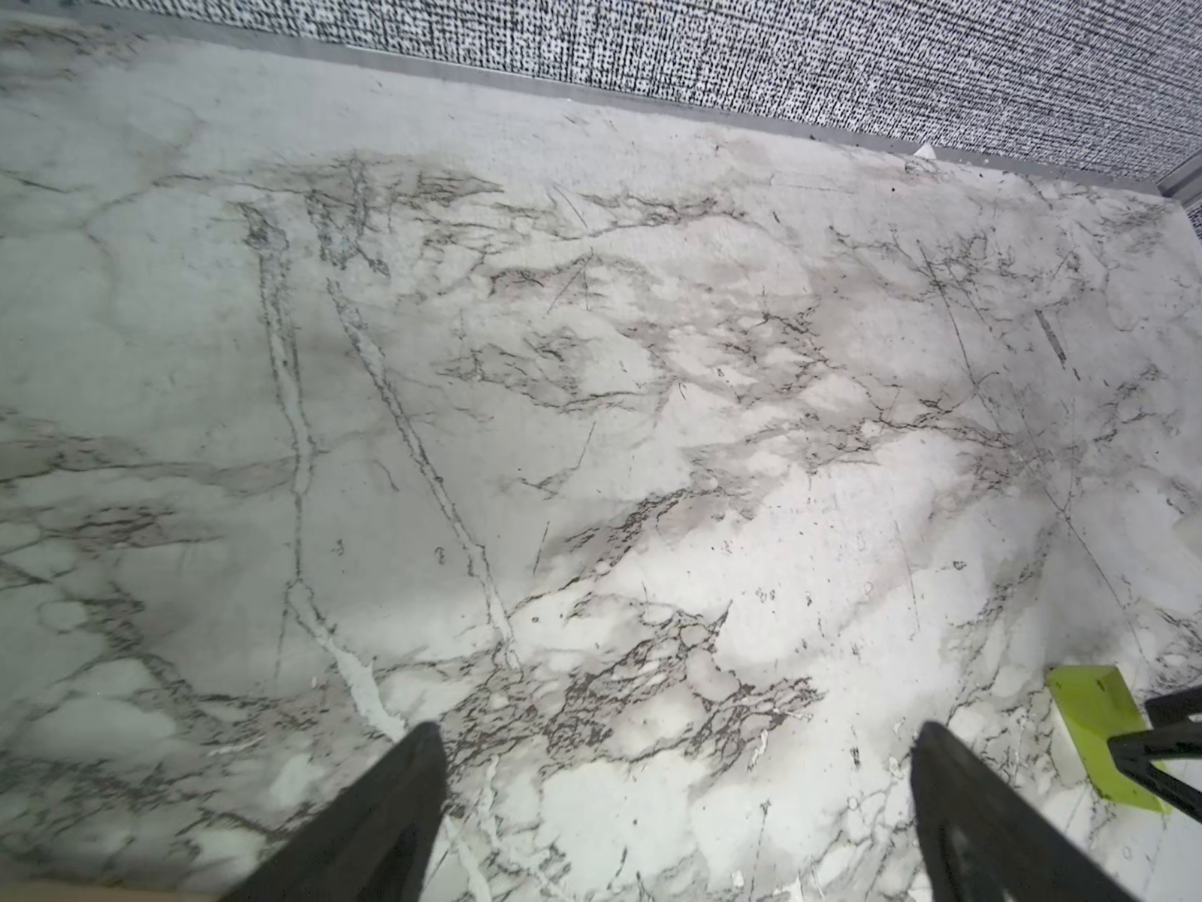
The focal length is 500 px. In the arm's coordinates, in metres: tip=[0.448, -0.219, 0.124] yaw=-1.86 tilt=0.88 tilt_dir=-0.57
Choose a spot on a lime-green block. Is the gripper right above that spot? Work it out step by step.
Lime-green block: at (1088, 690)
Where the gripper would land: (576, 712)
Offset right in the picture ≈ 0.256 m
Offset up in the picture ≈ 0.004 m
Picture right, in the arm's axes = (cos(yaw), sin(yaw)) = (cos(-1.86), sin(-1.86)) = (-0.285, -0.958)
Picture up, in the arm's axes = (-sin(yaw), cos(yaw)) = (0.958, -0.285)
Move = offset right × picture right + offset up × picture up = 0.256 × (-0.285, -0.958) + 0.004 × (0.958, -0.285) = (-0.069, -0.246) m
Target = tip + move = (0.448, -0.219) + (-0.069, -0.246) = (0.379, -0.465) m
Length of the move = √((-0.069)² + (-0.246)²) = 0.255 m
Lined up (within 0.02 m)? 0.255 ≥ 0.02, so no
